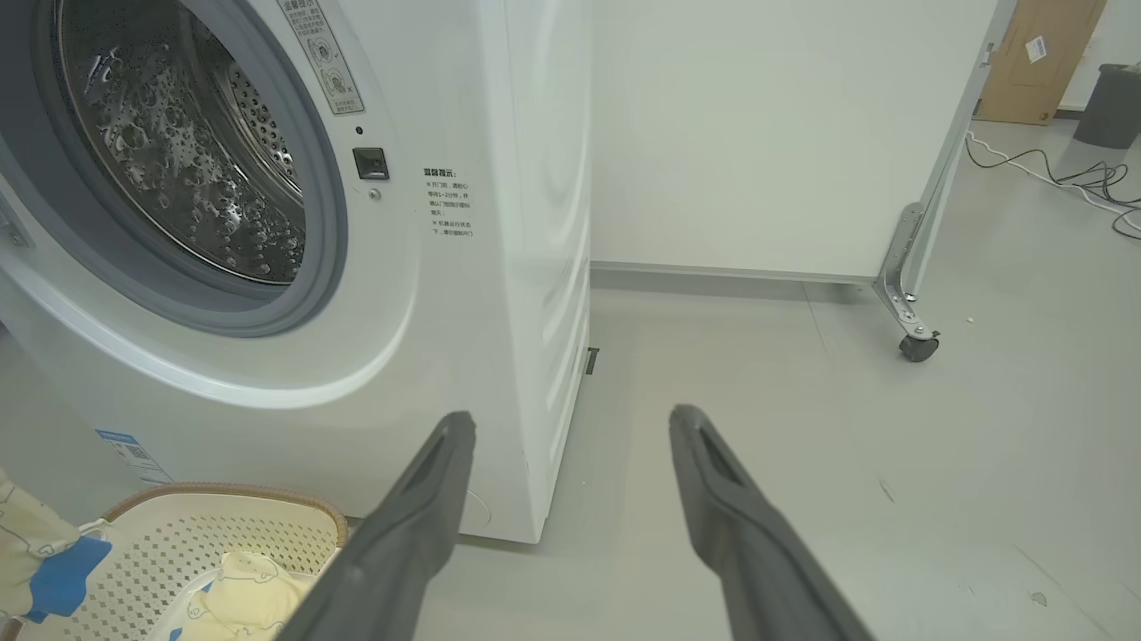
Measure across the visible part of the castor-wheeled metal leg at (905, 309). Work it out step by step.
Actual size ≈ 26.5 cm
Opposite edges: (897, 224), (911, 361)
Size in the image = √((911 − 897)² + (361 − 224)²) = 138 px
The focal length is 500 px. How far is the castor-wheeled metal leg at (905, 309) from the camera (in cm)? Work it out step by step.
Distance = focal length × actual size ÷ size in the image = 500 × 26.5 ÷ 138 = 96.0 cm
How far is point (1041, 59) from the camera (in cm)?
211.9
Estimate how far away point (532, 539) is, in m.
0.594
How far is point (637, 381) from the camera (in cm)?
87.2
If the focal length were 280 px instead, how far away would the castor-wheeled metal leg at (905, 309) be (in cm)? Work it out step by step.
Distance = focal length × actual size ÷ size in the image = 280 × 26.5 ÷ 138 = 53.8 cm
